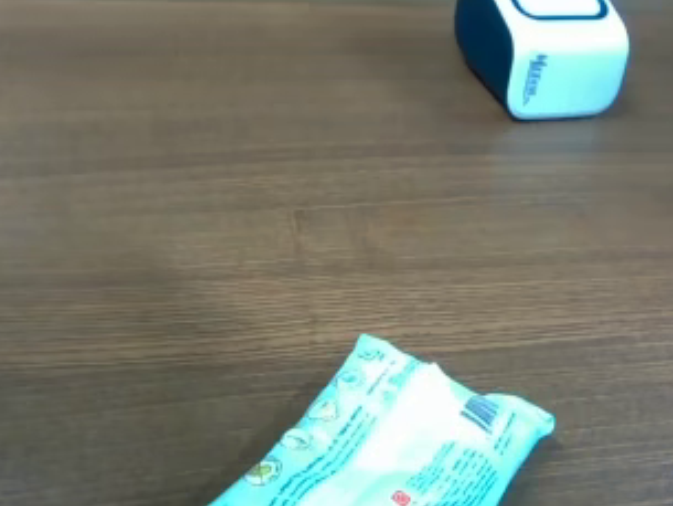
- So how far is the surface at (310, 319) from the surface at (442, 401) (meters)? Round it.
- approx 0.08 meters
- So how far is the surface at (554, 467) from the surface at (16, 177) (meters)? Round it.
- approx 0.30 meters
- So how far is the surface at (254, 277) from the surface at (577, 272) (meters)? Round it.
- approx 0.17 meters
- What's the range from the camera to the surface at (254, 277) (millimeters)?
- It's roughly 345 millimeters from the lens.
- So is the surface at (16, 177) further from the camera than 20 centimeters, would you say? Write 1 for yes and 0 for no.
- 1
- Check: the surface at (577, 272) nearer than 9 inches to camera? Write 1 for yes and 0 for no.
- 0
